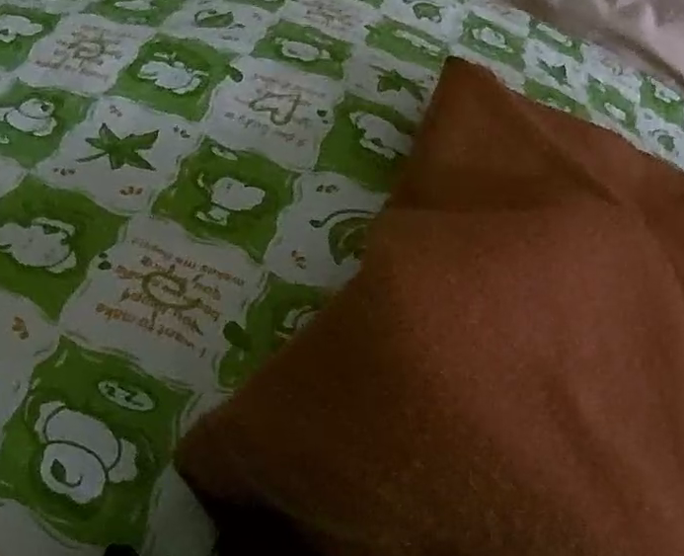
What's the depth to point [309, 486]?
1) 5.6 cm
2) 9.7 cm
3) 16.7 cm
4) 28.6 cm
2

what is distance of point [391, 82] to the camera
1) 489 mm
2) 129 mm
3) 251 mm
3

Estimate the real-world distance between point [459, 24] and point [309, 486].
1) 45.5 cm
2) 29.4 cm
2

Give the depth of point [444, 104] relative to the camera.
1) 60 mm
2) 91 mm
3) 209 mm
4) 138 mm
3

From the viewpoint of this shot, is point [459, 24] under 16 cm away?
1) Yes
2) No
2

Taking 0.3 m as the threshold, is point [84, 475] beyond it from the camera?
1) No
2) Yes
1

